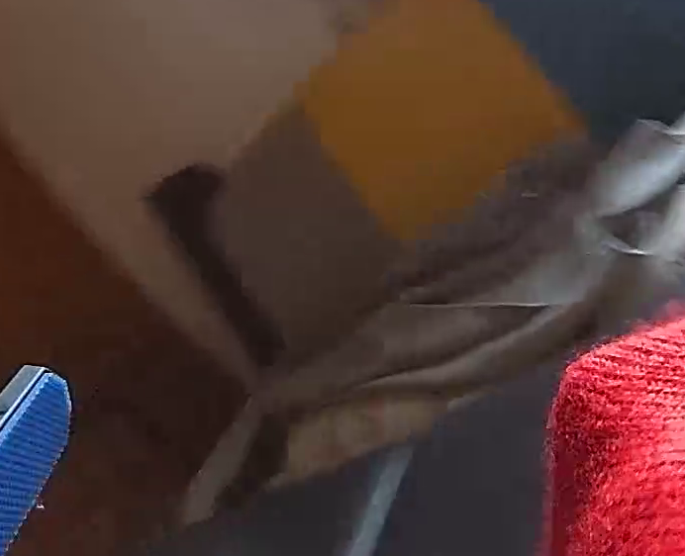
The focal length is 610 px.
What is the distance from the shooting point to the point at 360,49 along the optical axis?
0.980 metres

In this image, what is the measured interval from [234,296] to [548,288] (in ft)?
2.738

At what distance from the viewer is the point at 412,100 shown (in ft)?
3.156

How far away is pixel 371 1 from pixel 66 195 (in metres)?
1.046

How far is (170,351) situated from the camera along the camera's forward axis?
1.645 metres

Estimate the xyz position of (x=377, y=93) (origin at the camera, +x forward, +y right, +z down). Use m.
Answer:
(0.991, 0.061, -0.311)

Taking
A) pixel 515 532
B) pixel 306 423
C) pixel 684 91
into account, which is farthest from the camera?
pixel 306 423

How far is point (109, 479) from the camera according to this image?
4.360 ft

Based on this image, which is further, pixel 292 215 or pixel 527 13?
pixel 292 215

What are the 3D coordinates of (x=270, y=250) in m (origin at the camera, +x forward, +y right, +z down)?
(1.241, -0.147, -0.055)

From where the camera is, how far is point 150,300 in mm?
1670

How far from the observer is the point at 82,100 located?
137.3cm

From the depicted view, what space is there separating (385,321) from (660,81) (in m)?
0.543

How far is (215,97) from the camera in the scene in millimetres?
1263

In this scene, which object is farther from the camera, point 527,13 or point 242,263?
point 242,263

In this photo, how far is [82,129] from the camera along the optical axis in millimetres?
1419

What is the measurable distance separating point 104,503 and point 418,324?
0.921 m

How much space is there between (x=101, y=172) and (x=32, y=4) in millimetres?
480

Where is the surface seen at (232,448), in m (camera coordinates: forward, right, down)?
(1.088, -0.201, 0.322)

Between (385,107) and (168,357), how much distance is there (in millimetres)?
988

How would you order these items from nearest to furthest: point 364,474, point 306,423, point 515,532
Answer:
point 515,532
point 364,474
point 306,423

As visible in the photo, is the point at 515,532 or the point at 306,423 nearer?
the point at 515,532

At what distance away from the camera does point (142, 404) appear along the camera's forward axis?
1.501m
